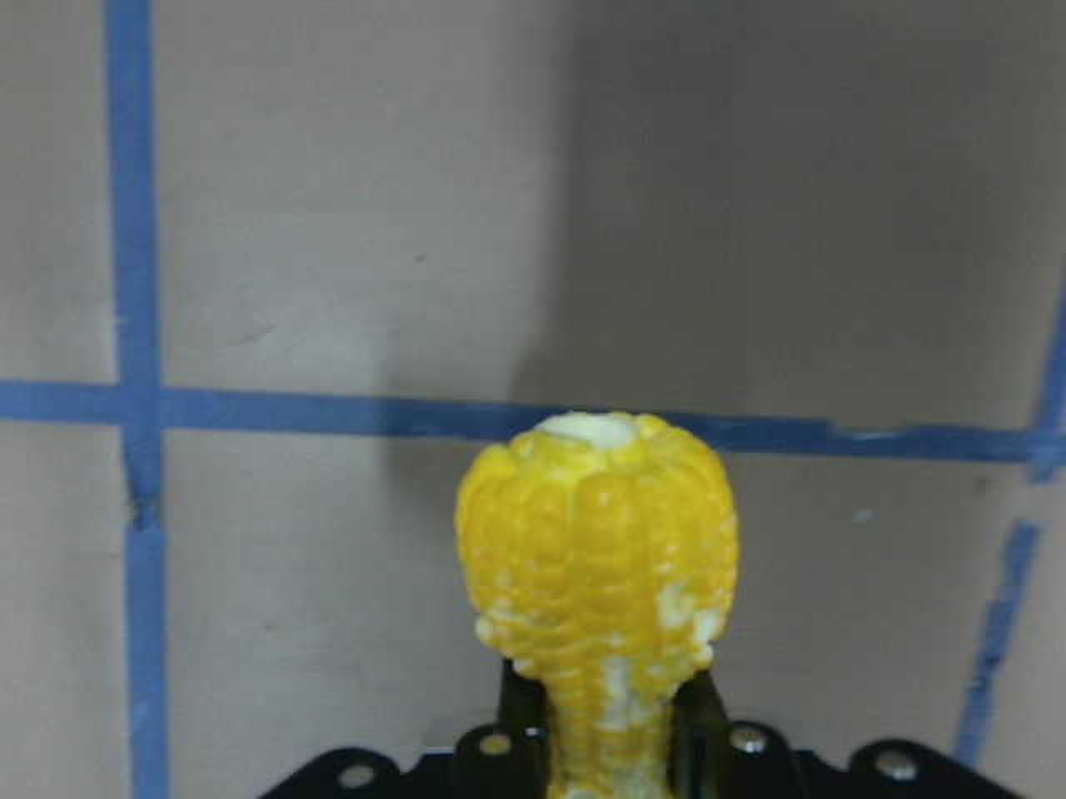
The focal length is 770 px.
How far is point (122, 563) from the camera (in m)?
0.195
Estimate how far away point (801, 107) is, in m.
0.183
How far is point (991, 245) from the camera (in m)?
0.195
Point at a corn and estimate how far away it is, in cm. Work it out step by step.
Position in the image: (597, 523)
Endpoints: (475, 605), (730, 605)
Size in the image = 730 − 475 = 255 px
Actual size ≈ 4.7 cm
Depth = focal length × actual size / size in the image = 770 × 4.7 / 255 = 14.2 cm
